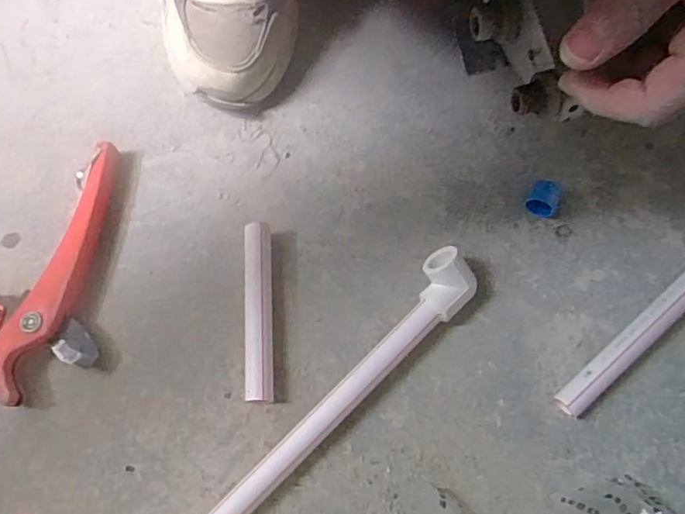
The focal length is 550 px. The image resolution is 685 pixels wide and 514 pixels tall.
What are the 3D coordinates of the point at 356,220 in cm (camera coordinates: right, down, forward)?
(1.1, -2.9, 45.0)

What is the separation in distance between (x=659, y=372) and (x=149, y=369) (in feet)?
1.303

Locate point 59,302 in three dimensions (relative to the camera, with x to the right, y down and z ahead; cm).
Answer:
(-21.2, 3.5, 41.1)

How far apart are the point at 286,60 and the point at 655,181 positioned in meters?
0.335

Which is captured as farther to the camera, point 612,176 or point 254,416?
point 612,176

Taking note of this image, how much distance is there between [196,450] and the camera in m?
0.386

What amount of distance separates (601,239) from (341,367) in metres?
0.237

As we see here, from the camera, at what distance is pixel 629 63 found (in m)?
0.277

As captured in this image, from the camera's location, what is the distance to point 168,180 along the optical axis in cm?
46.9

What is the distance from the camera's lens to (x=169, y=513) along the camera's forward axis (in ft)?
1.221

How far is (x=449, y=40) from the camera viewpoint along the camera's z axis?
511 millimetres

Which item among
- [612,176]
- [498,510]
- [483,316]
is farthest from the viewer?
[612,176]

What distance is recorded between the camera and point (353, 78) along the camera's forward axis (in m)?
0.502

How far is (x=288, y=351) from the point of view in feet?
1.359

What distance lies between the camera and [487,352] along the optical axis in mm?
412

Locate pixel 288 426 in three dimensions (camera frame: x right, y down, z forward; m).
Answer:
(-0.040, 0.124, 0.391)

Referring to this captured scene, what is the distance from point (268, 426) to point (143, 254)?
171 millimetres

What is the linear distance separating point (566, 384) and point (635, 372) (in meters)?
0.059

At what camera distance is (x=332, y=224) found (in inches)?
17.70

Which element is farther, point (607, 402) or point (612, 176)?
point (612, 176)

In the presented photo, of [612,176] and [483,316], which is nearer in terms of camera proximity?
[483,316]

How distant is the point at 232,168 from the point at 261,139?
1.43 inches

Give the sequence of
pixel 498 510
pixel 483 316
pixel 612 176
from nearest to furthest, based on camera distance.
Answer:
pixel 498 510 → pixel 483 316 → pixel 612 176
